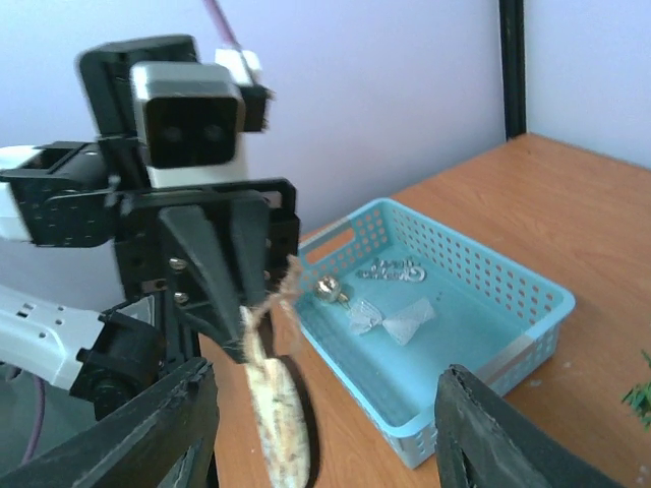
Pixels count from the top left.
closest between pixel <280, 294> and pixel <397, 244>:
pixel <280, 294>
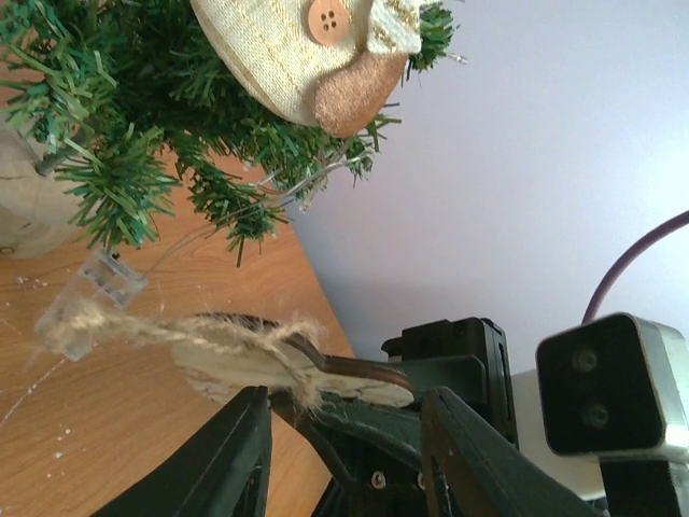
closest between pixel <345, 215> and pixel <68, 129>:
pixel <68, 129>
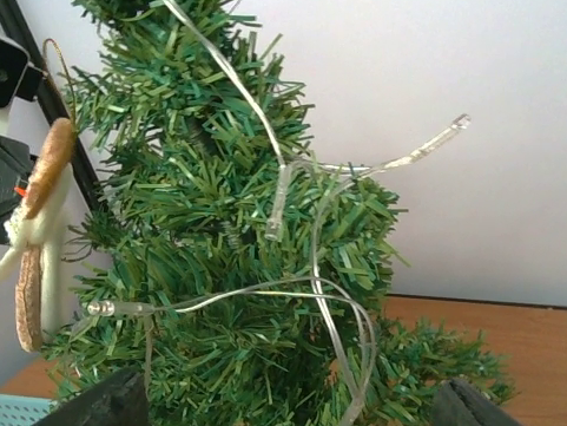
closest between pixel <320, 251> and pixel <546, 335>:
pixel <320, 251>
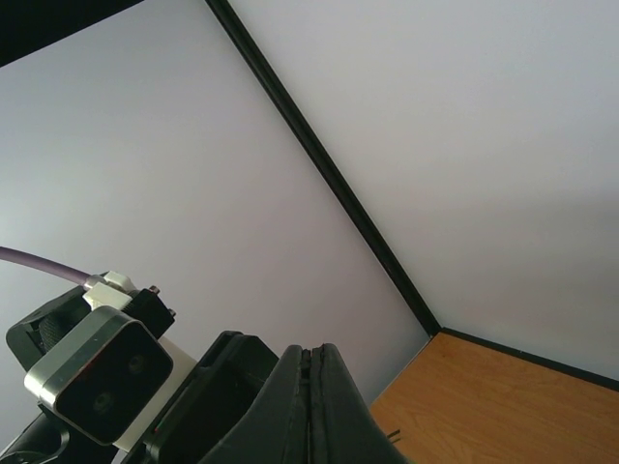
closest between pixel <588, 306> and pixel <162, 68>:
pixel <588, 306>
